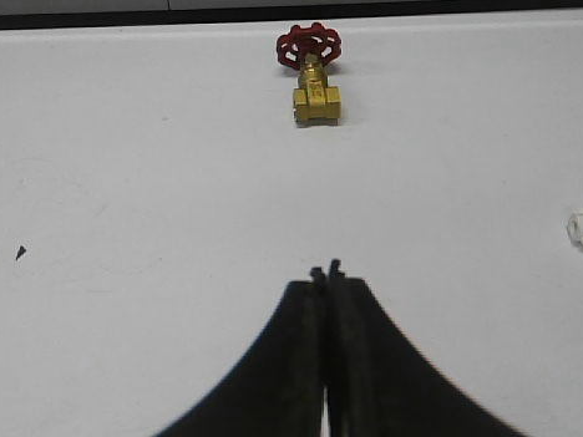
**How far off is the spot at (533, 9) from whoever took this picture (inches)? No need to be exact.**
22 in.

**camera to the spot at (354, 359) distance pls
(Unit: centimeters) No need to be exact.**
9 cm.

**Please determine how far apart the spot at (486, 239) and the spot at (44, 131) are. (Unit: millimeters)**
324 mm.

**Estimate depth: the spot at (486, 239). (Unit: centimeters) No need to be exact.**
40 cm.

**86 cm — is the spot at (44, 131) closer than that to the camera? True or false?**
True.

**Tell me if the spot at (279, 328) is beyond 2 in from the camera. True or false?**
True.

